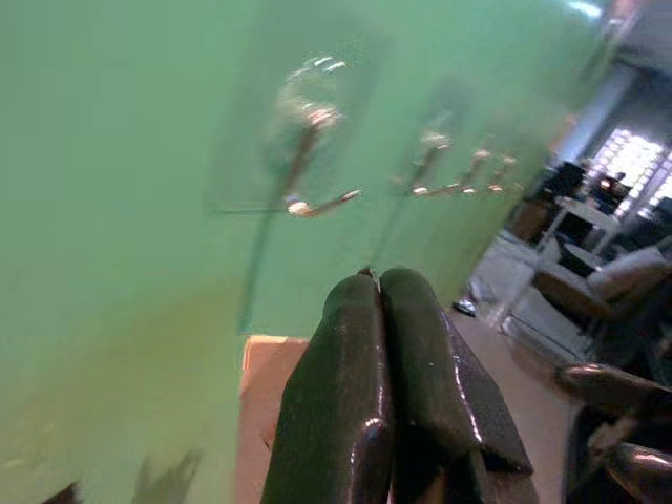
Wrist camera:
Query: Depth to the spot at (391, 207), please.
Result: about 25.2 cm
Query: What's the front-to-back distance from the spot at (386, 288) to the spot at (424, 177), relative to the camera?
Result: about 18.6 cm
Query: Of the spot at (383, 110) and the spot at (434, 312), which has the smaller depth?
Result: the spot at (434, 312)
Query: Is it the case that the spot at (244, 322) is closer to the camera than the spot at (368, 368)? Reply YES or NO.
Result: NO
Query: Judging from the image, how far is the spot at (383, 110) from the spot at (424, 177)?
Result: about 9.6 cm
